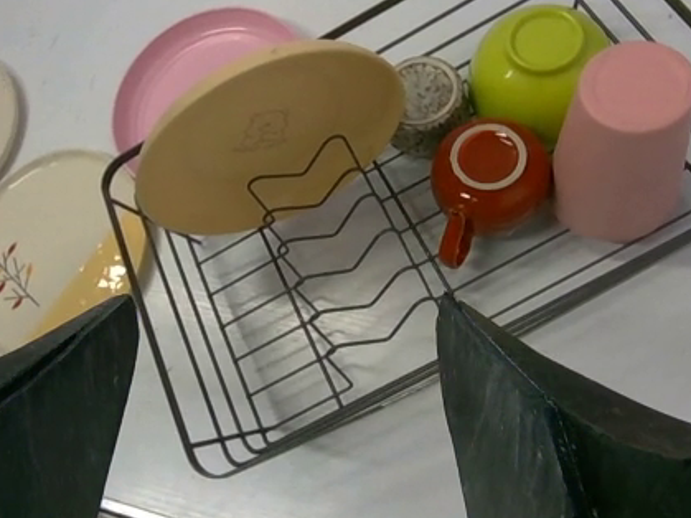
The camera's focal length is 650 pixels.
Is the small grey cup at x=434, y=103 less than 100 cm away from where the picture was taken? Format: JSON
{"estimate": true}
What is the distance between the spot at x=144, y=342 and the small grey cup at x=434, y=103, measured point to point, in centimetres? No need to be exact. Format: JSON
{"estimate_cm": 31}
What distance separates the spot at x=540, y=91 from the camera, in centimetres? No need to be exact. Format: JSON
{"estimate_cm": 46}
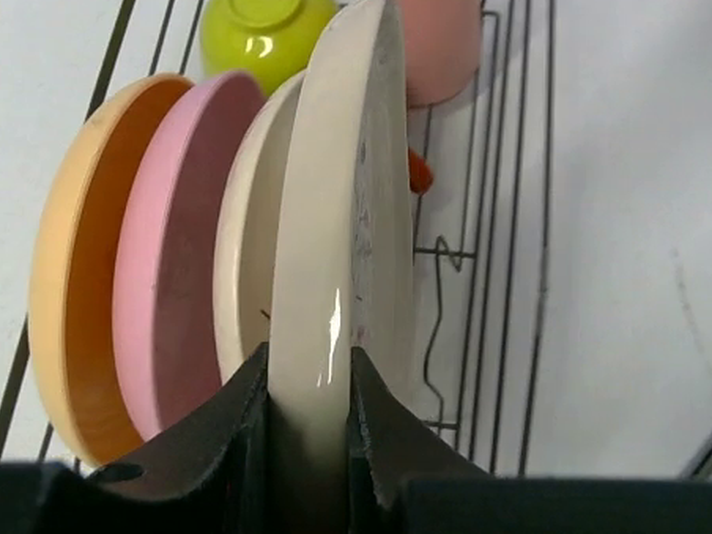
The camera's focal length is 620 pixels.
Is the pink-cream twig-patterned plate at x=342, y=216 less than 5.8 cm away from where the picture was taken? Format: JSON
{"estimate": false}
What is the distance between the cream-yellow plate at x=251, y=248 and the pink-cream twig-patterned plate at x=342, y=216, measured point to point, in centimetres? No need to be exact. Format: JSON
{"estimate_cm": 11}
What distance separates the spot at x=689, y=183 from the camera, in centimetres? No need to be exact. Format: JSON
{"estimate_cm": 43}
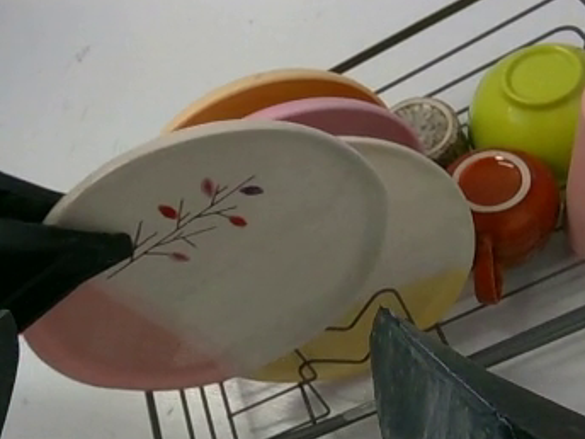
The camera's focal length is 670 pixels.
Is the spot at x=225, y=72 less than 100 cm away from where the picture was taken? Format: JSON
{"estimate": true}
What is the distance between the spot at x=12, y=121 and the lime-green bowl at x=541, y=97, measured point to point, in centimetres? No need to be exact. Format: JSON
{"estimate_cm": 65}
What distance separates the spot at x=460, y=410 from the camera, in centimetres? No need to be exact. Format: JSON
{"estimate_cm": 10}
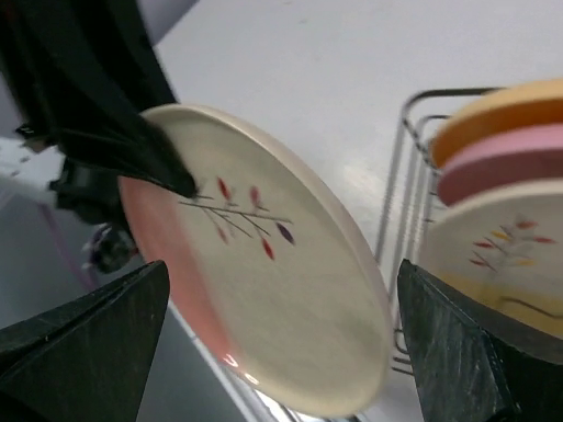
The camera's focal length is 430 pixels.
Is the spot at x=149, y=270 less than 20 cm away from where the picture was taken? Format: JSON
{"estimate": true}
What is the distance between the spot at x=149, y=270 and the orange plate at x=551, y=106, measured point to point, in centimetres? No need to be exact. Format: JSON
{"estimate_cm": 26}
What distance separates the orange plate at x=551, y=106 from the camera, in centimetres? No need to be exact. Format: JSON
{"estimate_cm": 26}
